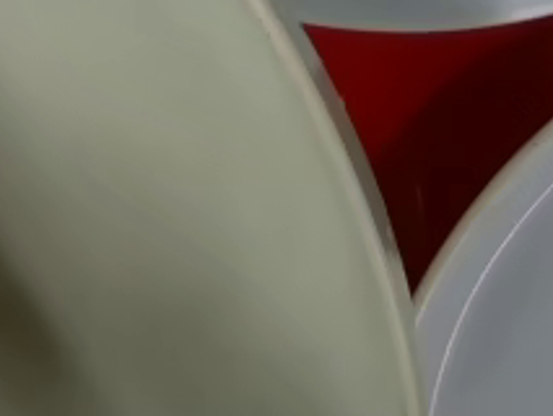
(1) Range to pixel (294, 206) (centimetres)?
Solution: 10.4 cm
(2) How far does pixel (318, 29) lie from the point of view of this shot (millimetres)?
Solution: 153 mm
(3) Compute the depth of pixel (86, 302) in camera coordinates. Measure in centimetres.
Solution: 12.3 cm
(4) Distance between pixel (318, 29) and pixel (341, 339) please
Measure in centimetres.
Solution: 6.8 cm
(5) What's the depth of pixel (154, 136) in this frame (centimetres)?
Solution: 11.0 cm
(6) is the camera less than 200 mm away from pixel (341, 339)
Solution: Yes
